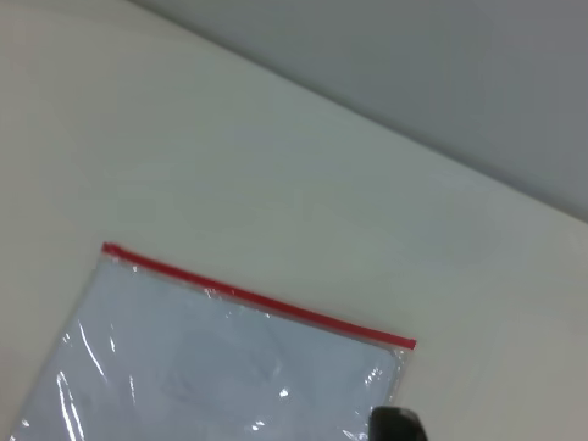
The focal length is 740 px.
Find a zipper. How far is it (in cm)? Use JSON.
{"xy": [255, 299], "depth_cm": 71.5}
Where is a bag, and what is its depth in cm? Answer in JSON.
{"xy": [200, 409], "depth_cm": 66.8}
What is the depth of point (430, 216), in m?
0.753
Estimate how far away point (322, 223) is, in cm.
75.0
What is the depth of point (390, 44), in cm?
68.2
